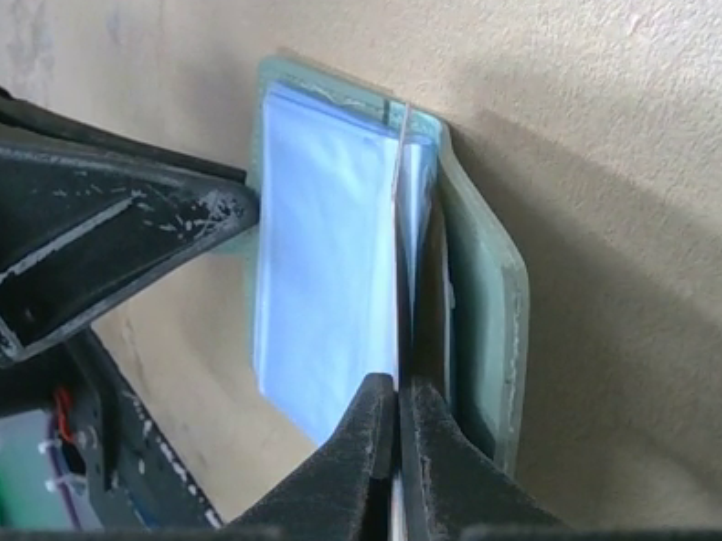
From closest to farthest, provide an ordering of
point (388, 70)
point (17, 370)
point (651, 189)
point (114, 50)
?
point (651, 189), point (388, 70), point (114, 50), point (17, 370)

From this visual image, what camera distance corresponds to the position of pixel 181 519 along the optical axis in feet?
1.240

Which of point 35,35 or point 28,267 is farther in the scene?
point 35,35

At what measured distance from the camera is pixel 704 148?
12.6cm

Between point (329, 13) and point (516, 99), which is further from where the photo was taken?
point (329, 13)

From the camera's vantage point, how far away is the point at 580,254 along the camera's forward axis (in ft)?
0.497

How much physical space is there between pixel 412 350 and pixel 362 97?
6.5 cm

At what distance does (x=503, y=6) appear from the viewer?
0.158 metres

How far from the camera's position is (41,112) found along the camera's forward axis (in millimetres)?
243

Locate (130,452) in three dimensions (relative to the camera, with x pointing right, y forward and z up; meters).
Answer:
(-0.122, 0.425, -0.097)

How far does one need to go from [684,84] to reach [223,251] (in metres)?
0.186

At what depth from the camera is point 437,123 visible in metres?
0.175

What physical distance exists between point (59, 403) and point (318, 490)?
442 mm

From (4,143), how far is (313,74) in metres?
0.084

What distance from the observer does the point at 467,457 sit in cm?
9.8

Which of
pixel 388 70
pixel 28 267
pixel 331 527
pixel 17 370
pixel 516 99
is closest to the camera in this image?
pixel 331 527

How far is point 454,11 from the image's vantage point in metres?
0.170

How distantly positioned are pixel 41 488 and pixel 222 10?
50.6 centimetres

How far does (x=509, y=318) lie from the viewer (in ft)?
0.506

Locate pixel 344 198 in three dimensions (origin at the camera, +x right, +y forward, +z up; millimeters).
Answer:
(-4, 197, 18)

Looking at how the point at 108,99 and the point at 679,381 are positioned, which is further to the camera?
the point at 108,99

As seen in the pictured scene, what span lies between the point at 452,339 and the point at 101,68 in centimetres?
25.8

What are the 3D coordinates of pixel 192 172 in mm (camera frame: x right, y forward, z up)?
(-48, 234, 28)
